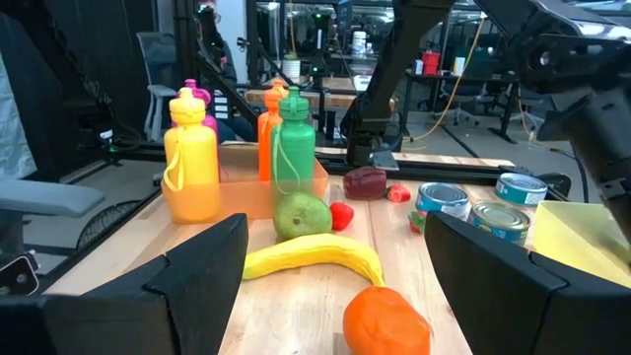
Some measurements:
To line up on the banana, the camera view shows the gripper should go down.
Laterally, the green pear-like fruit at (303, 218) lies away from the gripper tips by 2.6 cm left.
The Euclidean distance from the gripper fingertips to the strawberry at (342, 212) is 38.3 cm.
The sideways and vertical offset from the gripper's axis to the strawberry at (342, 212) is 3.2 cm right and 17.0 cm down.
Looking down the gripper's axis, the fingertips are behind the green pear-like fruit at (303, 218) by 27.7 cm.
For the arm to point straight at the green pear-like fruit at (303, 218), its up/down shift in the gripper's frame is 14.6 cm down.
